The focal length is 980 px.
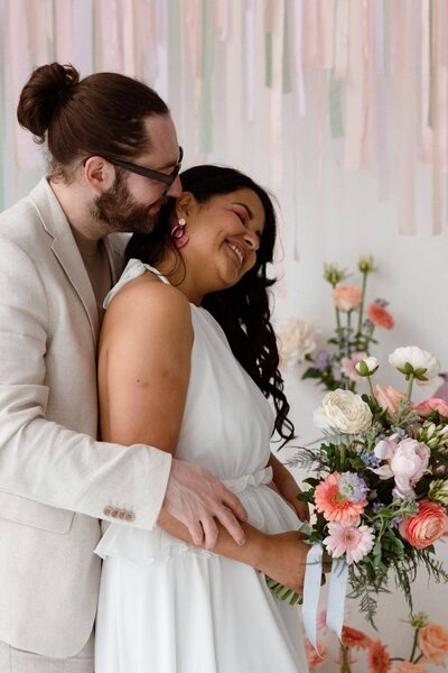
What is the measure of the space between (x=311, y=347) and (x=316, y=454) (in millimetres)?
1487

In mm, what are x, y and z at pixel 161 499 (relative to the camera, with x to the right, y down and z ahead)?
(-103, 271, 1629)

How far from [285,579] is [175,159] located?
2.68 feet

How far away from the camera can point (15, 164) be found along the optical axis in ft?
10.6

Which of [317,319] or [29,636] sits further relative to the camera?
[317,319]

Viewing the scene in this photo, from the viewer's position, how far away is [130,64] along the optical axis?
329 centimetres

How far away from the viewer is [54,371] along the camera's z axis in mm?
1730

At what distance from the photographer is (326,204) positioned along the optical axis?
11.0 ft

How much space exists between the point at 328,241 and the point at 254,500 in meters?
1.62

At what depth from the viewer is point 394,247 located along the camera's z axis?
331cm

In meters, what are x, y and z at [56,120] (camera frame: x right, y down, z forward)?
(-0.33, -0.42, 1.91)

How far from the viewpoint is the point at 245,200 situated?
2.00 m

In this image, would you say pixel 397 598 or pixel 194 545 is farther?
pixel 397 598

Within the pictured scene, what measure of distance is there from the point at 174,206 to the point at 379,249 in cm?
147

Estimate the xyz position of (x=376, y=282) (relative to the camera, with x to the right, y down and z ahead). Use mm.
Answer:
(516, -183, 3312)

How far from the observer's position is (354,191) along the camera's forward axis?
3336mm

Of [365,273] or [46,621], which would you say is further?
[365,273]

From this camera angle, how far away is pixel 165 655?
5.66 feet

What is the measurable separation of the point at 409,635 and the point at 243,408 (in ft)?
5.71

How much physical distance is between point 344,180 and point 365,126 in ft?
0.64

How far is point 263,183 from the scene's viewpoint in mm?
3350
